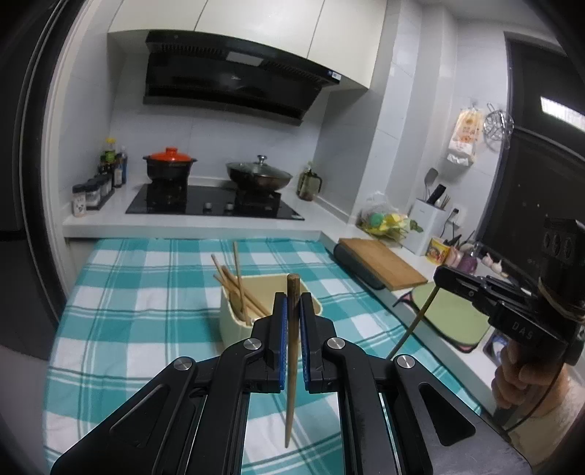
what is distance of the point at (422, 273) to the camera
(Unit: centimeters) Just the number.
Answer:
79.7
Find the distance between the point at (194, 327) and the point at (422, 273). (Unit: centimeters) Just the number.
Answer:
83.0
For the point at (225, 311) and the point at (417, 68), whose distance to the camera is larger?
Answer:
point at (417, 68)
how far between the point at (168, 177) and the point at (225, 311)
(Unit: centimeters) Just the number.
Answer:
70.9
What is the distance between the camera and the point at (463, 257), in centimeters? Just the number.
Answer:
80.0
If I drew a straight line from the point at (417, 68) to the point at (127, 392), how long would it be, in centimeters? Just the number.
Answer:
162.2
